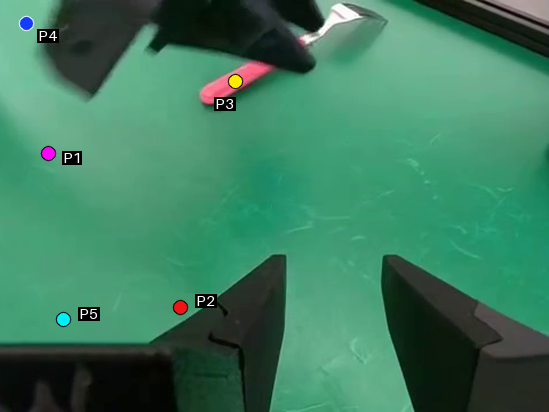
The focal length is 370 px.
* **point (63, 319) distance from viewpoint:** 20.9 centimeters
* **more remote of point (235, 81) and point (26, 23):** point (26, 23)
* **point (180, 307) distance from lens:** 21.1 centimeters
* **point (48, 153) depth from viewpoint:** 27.3 centimeters
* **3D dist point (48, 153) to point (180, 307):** 15.6 centimeters
